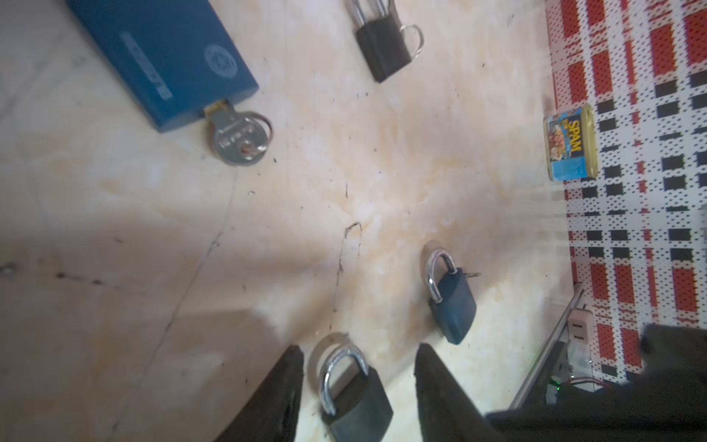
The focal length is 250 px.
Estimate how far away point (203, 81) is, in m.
0.082
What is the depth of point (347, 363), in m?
0.125
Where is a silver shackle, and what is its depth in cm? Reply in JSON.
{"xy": [344, 350], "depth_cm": 12.3}
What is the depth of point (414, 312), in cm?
16.3
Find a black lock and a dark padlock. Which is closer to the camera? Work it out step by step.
Black lock: at (379, 34), depth ≈ 14.2 cm
Dark padlock: at (357, 415), depth ≈ 11.6 cm
Depths: 11.6 < 14.2
Closer: dark padlock
